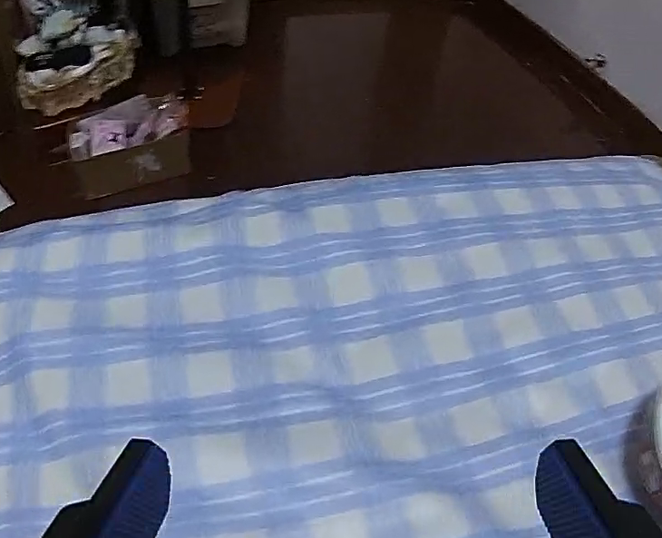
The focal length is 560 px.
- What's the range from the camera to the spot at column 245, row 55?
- The camera is 59.7 inches from the spot at column 245, row 55.
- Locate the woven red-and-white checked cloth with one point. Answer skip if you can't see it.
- skip
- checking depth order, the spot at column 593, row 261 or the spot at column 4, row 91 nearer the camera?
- Pretty sure it's the spot at column 593, row 261.
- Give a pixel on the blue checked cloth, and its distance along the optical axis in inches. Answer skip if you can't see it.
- column 326, row 343, 13.8 inches
